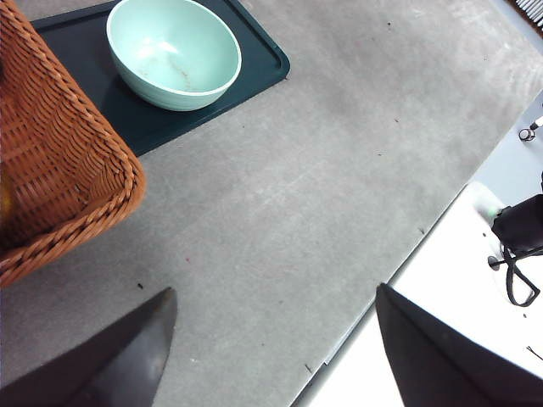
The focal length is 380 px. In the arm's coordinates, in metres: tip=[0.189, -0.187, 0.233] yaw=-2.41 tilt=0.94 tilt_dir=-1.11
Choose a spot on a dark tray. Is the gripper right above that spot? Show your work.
Dark tray: at (74, 34)
Spot straight below the gripper: (184, 376)
Offset right in the picture ≈ -0.147 m
Offset up in the picture ≈ 0.302 m
Picture right, in the arm's axes = (cos(yaw), sin(yaw)) = (cos(-2.41), sin(-2.41)) = (-0.744, -0.668)
Picture up, in the arm's axes = (-sin(yaw), cos(yaw)) = (0.668, -0.744)
Move = offset right × picture right + offset up × picture up = -0.147 × (-0.744, -0.668) + 0.302 × (0.668, -0.744) = (0.311, -0.126) m
New position = tip + move = (0.189, -0.187) + (0.311, -0.126) = (0.500, -0.313) m
Distance to move = √(0.311² + (-0.126)²) = 0.336 m
Lined up (within 0.02 m)? 0.336 ≥ 0.02, so no
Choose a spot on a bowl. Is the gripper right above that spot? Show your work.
Bowl: at (176, 54)
Spot straight below the gripper: (184, 376)
Offset right in the picture ≈ -0.050 m
Offset up in the picture ≈ 0.312 m
Picture right, in the arm's axes = (cos(yaw), sin(yaw)) = (cos(-2.41), sin(-2.41)) = (-0.744, -0.668)
Picture up, in the arm's axes = (-sin(yaw), cos(yaw)) = (0.668, -0.744)
Move = offset right × picture right + offset up × picture up = -0.050 × (-0.744, -0.668) + 0.312 × (0.668, -0.744) = (0.246, -0.199) m
New position = tip + move = (0.189, -0.187) + (0.246, -0.199) = (0.435, -0.386) m
Distance to move = √(0.246² + (-0.199)²) = 0.316 m
Lined up (within 0.02 m)? 0.316 ≥ 0.02, so no
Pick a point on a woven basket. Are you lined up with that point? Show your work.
Woven basket: at (78, 178)
Spot straight below the gripper: (184, 376)
Offset right in the picture ≈ -0.104 m
Offset up in the picture ≈ 0.138 m
Picture right, in the arm's axes = (cos(yaw), sin(yaw)) = (cos(-2.41), sin(-2.41)) = (-0.744, -0.668)
Picture up, in the arm's axes = (-sin(yaw), cos(yaw)) = (0.668, -0.744)
Move = offset right × picture right + offset up × picture up = -0.104 × (-0.744, -0.668) + 0.138 × (0.668, -0.744) = (0.170, -0.033) m
New position = tip + move = (0.189, -0.187) + (0.170, -0.033) = (0.359, -0.220) m
Distance to move = √(0.170² + (-0.033)²) = 0.173 m
Lined up (within 0.02 m)? 0.173 ≥ 0.02, so no
